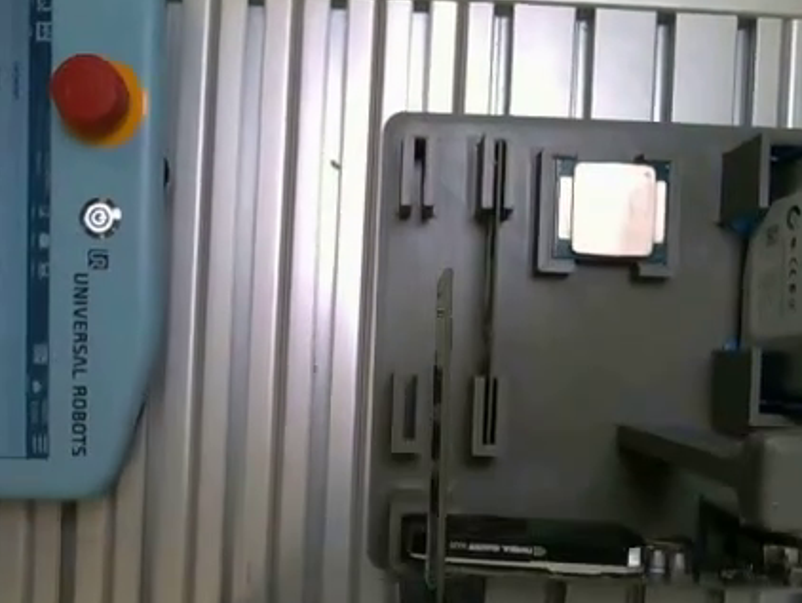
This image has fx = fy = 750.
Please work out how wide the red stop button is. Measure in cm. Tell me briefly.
The red stop button: about 2.8 cm.
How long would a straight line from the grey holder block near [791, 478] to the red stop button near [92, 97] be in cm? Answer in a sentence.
That's roughly 28.9 cm.
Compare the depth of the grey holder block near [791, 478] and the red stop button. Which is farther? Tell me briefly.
Farther: the red stop button
